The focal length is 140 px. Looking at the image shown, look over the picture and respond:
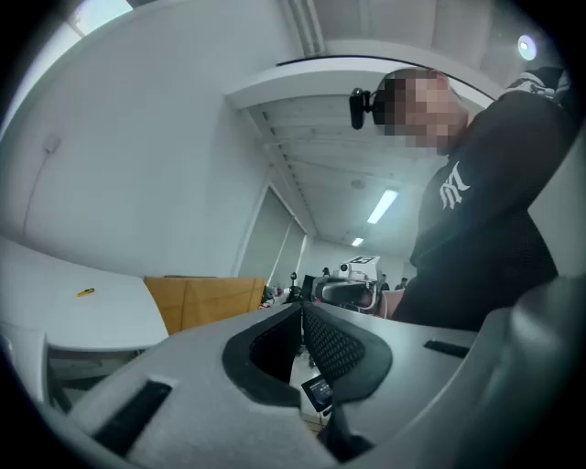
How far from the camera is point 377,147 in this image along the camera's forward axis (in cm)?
137.5

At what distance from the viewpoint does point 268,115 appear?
1.364 meters

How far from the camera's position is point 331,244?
557.5 cm

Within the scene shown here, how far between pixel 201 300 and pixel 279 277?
9.454 ft

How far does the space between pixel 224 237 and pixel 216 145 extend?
997mm

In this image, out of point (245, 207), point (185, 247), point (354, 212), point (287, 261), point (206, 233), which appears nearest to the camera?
point (185, 247)

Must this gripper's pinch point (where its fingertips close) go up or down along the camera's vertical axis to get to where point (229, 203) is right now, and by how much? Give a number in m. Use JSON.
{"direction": "up", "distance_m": 0.404}

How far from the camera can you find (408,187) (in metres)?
1.757

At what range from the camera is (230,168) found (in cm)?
133.6

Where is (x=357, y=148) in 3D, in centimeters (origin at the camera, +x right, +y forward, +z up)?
(79.5, 152.2, 110.1)

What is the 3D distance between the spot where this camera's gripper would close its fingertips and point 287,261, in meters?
4.216

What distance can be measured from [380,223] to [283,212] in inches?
100.15

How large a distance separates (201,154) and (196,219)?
0.593 meters

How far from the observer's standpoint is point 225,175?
1311mm

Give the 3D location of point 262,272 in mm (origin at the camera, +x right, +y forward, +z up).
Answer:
(-740, 2977, -849)

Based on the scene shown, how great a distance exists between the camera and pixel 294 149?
187.0 centimetres

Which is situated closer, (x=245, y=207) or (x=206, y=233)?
(x=206, y=233)

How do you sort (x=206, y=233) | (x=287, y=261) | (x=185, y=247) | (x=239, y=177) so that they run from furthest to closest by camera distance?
1. (x=287, y=261)
2. (x=239, y=177)
3. (x=206, y=233)
4. (x=185, y=247)

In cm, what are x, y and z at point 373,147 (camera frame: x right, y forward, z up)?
(95.1, 140.1, 107.6)

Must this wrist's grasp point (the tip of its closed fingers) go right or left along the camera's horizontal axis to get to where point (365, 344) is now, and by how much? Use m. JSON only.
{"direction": "right", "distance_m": 0.028}

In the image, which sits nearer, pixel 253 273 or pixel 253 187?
pixel 253 187

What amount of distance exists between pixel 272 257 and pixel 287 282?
1.847 meters

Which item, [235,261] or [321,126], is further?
[235,261]

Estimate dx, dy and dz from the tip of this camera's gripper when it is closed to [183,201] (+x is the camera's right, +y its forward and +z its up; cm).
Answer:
(-95.0, 85.3, 32.8)

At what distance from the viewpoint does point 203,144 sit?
3.155 ft

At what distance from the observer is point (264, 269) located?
3037 millimetres

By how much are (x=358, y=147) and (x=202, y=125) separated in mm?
1716
